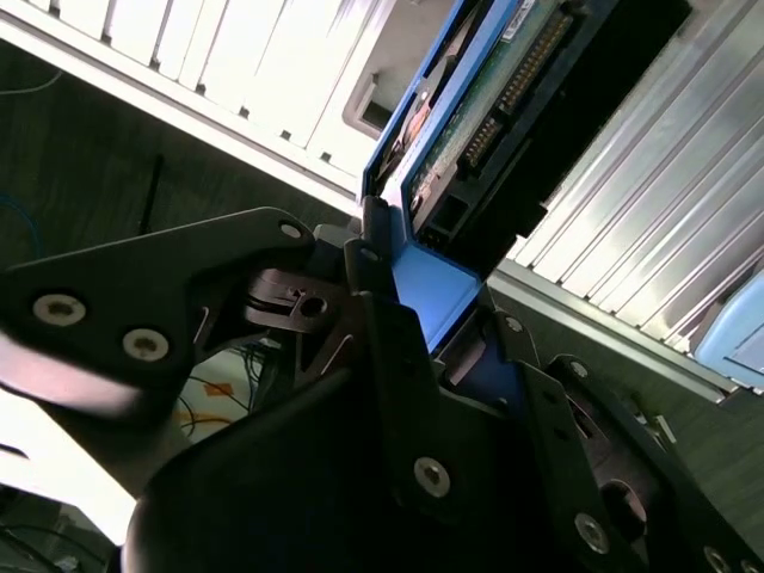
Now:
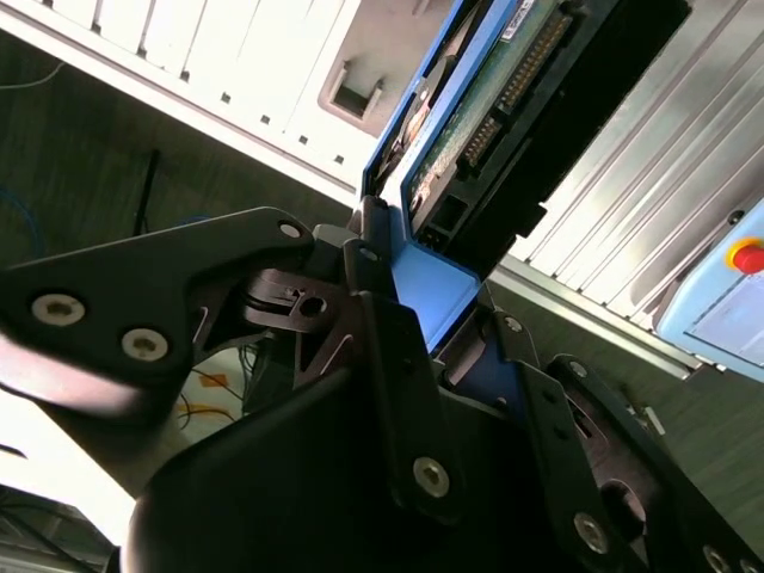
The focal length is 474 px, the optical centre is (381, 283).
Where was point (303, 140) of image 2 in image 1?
[326, 157]
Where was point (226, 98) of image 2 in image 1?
[244, 112]
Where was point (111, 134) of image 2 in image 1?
[114, 140]
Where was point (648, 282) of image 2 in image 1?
[686, 304]
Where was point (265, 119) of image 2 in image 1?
[285, 135]
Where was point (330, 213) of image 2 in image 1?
[337, 220]
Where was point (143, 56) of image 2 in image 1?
[156, 68]
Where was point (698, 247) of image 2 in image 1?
[740, 268]
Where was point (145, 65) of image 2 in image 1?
[156, 77]
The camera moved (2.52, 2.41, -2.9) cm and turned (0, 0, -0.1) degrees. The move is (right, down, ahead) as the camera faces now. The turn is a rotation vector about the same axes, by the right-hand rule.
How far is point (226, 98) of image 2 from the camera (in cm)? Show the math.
Same point in image 1: (244, 112)
Lens distortion: small
With the camera's turn undone = (244, 112) rotated by (0, 0, 0.1) degrees = (244, 112)
Shift in x = 244 - 226 = 18 px
Pixels from centre = 244 - 381 = -137 px
Depth = (focal length · move right - pixels from centre · move ahead) / shift = (474 · 2.52 - (-137) · (-2.9)) / 18 = (1194.48 - 397.3) / 18 = 797.18 / 18 = 44.3 cm
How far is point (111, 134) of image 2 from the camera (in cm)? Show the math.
Same point in image 1: (114, 140)
Lens distortion: small
With the camera's turn undone = (114, 140) rotated by (0, 0, 0.1) degrees = (114, 140)
Shift in y = 140 - 134 = 6 px, too small to triangulate
Estimated depth ≈ 124.1 cm
